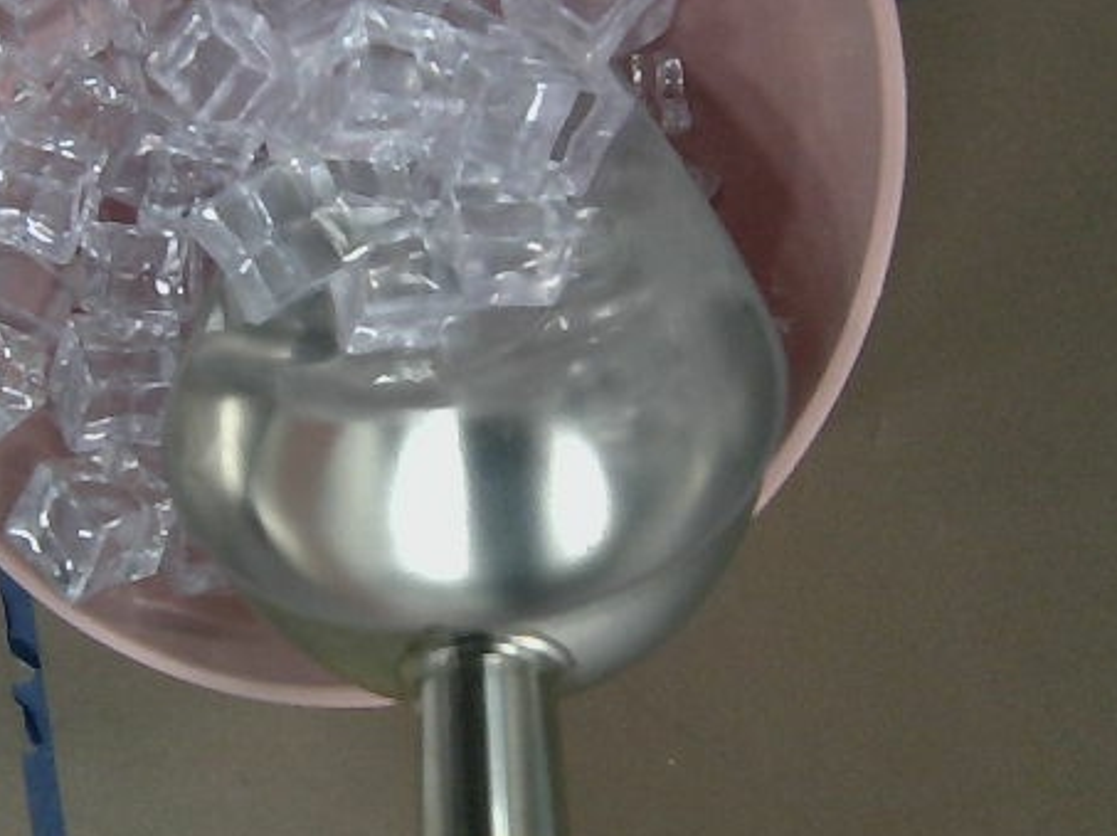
Input: Could a parallel gripper set to 8 cm close around the ice seen at 97,526? (yes/no)
Output: Yes
Input: What distance is the ice seen at 97,526 from the camera at in centimeters?
Output: 23.3 cm
